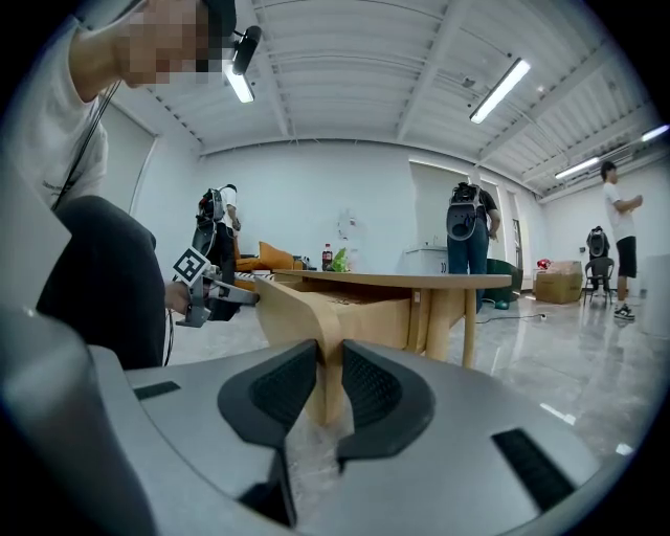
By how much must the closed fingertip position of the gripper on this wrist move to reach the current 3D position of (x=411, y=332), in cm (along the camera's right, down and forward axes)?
(13.1, 5.3, 11.4)

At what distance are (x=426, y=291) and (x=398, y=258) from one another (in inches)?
88.62

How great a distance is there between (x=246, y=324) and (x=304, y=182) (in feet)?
7.185

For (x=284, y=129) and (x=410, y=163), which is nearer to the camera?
(x=284, y=129)

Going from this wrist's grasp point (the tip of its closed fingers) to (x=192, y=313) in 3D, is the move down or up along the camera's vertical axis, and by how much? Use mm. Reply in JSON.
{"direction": "down", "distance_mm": 48}

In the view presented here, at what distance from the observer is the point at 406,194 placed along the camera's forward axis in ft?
7.753

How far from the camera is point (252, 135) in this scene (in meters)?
2.288

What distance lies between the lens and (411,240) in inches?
91.29

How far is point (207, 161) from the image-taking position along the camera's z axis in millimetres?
2368

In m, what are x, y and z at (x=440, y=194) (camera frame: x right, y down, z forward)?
(1.993, -1.307, 2.460)

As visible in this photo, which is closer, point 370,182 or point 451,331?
point 451,331

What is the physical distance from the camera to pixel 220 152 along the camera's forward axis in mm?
2383

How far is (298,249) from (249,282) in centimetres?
91.0

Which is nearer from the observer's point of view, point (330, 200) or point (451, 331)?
point (451, 331)

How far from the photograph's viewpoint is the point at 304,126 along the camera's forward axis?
2217 mm

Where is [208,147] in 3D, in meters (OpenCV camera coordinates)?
(-2.555, -2.427, 2.299)

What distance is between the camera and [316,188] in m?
2.358

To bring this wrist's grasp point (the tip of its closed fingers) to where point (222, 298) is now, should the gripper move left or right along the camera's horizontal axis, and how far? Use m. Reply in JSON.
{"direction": "left", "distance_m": 0.227}

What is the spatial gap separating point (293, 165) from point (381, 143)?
5.375ft

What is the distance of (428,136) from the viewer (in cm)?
217.2

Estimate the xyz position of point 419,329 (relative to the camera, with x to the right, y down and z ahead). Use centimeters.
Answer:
(13.3, 10.0, 21.6)

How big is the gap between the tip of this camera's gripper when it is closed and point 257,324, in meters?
1.299

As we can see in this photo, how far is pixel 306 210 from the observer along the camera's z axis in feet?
7.679

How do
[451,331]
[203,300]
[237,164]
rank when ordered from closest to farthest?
[203,300]
[451,331]
[237,164]

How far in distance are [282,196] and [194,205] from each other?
5.910 ft

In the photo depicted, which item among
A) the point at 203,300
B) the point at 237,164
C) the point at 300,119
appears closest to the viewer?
the point at 203,300

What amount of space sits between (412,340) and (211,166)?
387.7 cm
